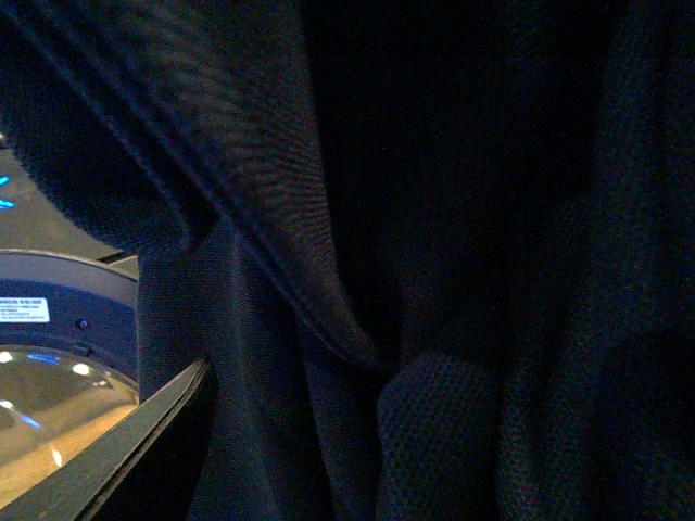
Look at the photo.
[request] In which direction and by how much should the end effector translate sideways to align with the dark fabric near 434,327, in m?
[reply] 0.008 meters to the right.
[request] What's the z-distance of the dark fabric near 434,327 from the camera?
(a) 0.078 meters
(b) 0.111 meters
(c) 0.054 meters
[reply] (a) 0.078 meters
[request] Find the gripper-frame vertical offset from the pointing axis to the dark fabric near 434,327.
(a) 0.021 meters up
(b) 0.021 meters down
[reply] (a) 0.021 meters up
